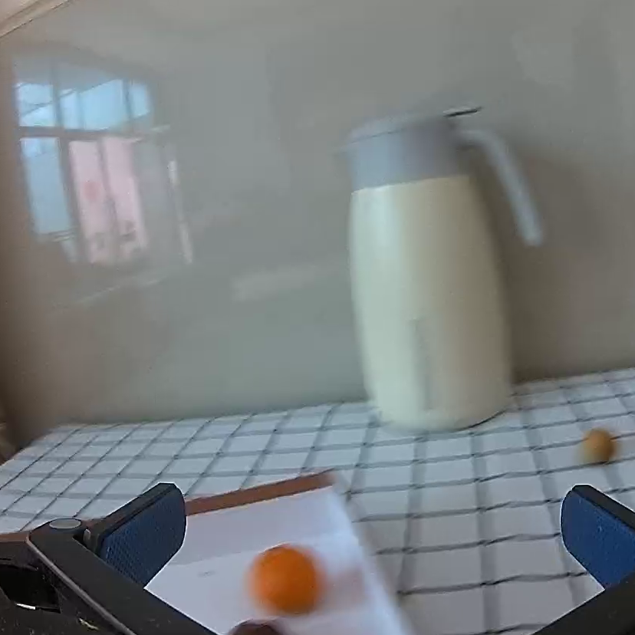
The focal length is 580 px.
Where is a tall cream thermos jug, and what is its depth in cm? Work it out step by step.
Position in the image: (424, 274)
Opposite edges: (437, 115), (458, 427)
Span in the image = √((458 - 437)² + (427 - 115)²) = 313 px
Real span ≈ 26.9 cm
Depth = focal length × real span / span in the image = 580 × 26.9 / 313 = 49.8 cm
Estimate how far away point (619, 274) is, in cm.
56.3
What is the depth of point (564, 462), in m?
0.414
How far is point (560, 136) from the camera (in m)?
0.534
